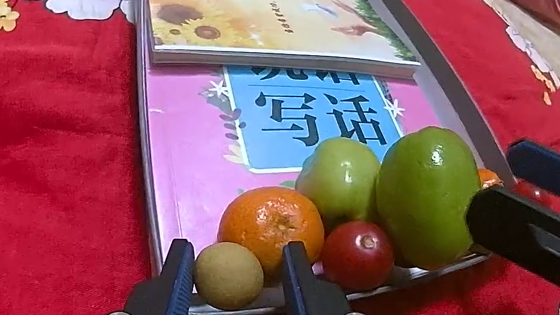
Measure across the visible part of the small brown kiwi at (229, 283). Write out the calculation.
Actual size ≈ 2.2 cm
Edge pixels: (229, 242), (229, 310)
Size in the image = 310 − 242 = 68 px
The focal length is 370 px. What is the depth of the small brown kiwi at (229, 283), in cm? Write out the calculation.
Distance from the camera = focal length × actual size ÷ size in the image = 370 × 2.2 ÷ 68 = 12.0 cm
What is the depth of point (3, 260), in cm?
12.7
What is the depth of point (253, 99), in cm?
21.0
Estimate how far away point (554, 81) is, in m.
0.36
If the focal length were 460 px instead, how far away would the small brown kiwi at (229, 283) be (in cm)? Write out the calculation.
Distance from the camera = focal length × actual size ÷ size in the image = 460 × 2.2 ÷ 68 = 14.9 cm
